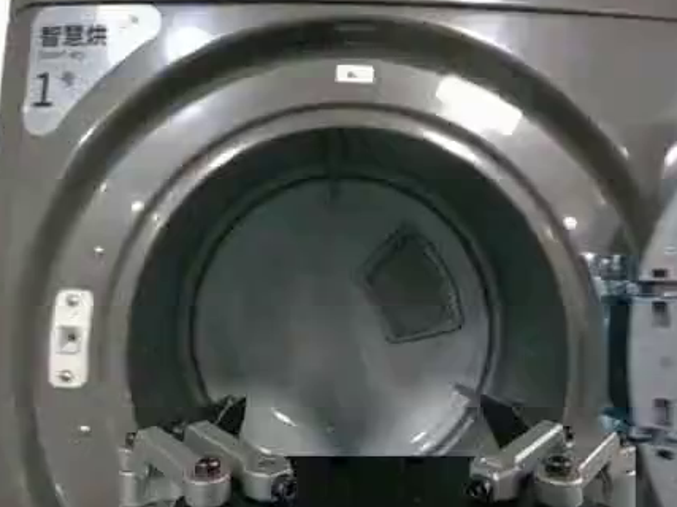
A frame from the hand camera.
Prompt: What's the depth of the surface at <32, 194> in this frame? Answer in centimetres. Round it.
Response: About 13 centimetres

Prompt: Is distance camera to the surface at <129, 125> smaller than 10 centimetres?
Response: No

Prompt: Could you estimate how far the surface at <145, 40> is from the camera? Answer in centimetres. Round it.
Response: About 16 centimetres

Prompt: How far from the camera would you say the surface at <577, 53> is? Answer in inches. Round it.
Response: About 6 inches

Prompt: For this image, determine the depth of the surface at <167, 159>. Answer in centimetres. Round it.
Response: About 16 centimetres

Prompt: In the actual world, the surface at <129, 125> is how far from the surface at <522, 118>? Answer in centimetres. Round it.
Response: About 12 centimetres

